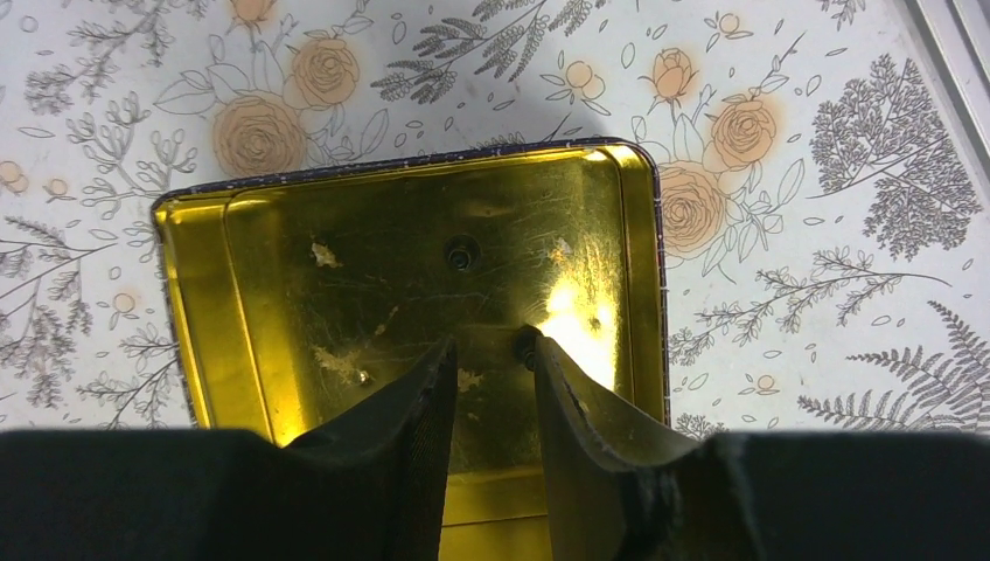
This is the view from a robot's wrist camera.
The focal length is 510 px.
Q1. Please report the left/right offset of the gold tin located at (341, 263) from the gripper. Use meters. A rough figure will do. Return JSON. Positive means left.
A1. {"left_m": 0.07}

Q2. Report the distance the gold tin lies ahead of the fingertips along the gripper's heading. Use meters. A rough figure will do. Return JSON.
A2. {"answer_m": 0.07}

